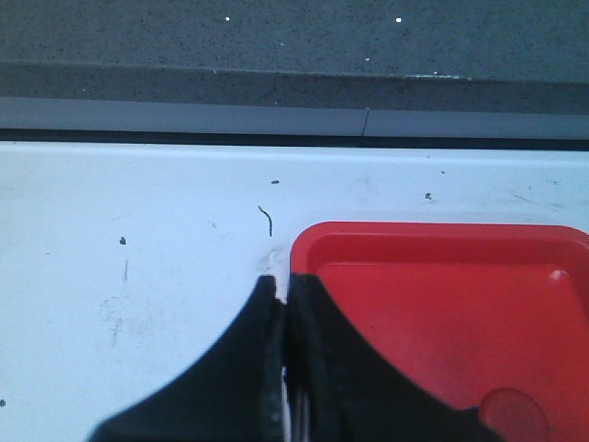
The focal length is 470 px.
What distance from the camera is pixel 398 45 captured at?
0.43 m

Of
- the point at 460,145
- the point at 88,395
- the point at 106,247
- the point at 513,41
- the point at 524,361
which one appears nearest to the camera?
the point at 88,395

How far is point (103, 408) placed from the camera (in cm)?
33.2

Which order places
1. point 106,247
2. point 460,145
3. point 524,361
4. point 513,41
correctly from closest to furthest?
point 524,361, point 106,247, point 513,41, point 460,145

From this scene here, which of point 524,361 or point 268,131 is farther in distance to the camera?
point 268,131

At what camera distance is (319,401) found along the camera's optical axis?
74 millimetres

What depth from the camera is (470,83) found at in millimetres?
409

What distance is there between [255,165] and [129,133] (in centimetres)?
13.3

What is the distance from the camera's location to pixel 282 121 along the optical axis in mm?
455

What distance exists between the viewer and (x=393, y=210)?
1.439ft

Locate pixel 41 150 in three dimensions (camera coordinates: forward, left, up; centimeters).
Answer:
(45.8, 24.6, 6.9)

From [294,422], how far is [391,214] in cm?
35.1

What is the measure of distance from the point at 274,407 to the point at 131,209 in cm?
38.7

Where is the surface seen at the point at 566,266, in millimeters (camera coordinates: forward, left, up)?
(400, -227, -37)

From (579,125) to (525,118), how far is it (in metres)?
0.06

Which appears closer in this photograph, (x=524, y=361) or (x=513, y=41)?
(x=524, y=361)

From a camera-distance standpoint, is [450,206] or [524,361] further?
[450,206]

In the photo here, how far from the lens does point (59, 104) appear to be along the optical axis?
0.43 meters

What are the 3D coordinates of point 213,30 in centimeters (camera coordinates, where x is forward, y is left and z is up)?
(42.4, 7.4, 17.4)

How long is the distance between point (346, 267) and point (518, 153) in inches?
9.20

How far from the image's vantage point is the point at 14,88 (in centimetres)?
40.9

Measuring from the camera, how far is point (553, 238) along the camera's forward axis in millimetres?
391

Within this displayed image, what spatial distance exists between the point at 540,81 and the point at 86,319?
42.3cm
